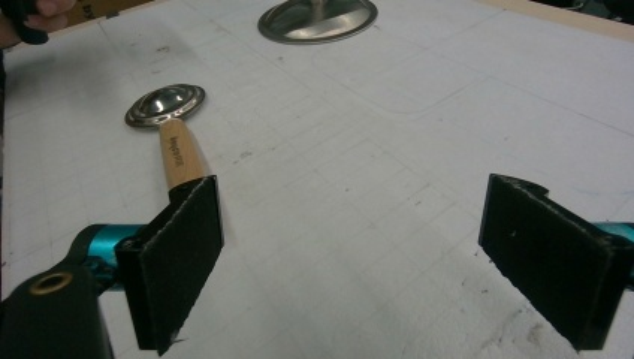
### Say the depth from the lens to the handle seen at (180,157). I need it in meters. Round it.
0.21 m

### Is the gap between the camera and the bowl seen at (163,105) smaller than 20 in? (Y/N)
Y

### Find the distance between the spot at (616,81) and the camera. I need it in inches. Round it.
10 in

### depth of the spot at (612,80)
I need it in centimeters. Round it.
26 cm

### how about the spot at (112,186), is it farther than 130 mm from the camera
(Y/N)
Y

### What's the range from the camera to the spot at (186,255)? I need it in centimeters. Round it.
8 cm

